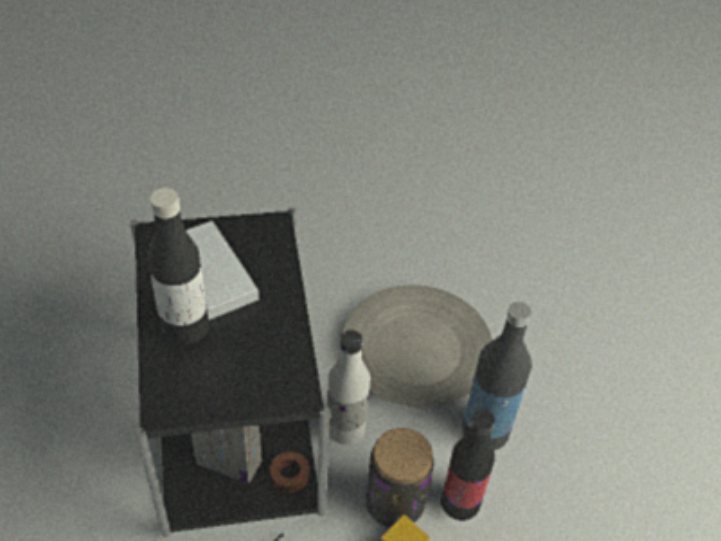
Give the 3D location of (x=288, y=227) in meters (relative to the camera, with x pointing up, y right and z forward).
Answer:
(0.060, -0.102, 1.361)

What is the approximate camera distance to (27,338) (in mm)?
1548

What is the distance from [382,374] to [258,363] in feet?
1.191

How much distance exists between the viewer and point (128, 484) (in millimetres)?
1385

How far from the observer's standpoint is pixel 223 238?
134.2 centimetres

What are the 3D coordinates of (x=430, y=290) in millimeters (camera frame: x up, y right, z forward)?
(-34, 120, 1632)

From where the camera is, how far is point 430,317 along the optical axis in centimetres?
161.0

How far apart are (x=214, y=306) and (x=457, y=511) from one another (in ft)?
1.500

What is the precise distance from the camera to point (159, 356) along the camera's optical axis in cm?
120.4

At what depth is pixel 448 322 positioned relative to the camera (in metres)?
1.602

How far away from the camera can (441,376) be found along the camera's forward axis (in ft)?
5.023

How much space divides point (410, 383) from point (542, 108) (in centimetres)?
76.2

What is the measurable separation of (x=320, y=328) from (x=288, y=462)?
0.274m

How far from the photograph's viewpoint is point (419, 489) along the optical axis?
1278mm

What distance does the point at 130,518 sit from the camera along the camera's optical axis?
53.16 inches

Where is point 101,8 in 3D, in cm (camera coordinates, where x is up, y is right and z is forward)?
(57.2, -56.5, 214.0)

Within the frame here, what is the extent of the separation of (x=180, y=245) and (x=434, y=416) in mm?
562

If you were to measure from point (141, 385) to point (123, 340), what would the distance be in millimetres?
397
